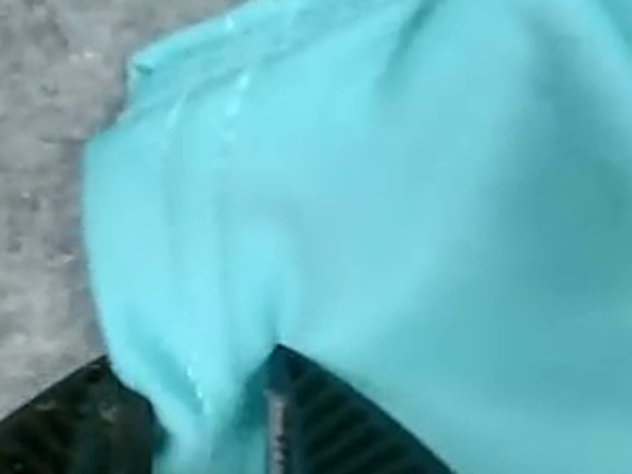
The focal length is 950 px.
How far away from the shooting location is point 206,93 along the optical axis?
0.101 metres

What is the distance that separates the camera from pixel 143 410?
0.117 meters

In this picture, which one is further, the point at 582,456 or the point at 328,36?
the point at 582,456

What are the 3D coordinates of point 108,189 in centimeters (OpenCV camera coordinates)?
(-2.3, -0.5, 10.5)

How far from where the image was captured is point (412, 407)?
12.0 centimetres

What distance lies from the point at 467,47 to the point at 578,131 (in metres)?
0.015

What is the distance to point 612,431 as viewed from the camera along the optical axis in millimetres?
121

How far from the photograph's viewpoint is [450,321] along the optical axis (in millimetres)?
115

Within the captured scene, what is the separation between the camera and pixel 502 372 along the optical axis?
11.8 centimetres

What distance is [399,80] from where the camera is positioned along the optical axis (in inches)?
3.98

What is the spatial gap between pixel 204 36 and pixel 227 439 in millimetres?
52

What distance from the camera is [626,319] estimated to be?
115 mm

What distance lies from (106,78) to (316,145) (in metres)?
0.024

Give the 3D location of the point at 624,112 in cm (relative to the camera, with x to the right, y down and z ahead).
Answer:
(3.1, -1.3, 10.2)

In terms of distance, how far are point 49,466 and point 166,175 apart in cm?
3.5

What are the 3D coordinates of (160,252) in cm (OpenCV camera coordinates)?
(-1.8, 0.2, 10.9)

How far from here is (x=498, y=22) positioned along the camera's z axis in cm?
9.8

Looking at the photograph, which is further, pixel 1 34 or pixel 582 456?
pixel 582 456

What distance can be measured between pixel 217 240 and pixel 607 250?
0.143 feet

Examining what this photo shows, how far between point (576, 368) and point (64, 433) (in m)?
0.061

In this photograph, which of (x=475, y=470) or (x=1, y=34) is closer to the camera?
(x=1, y=34)
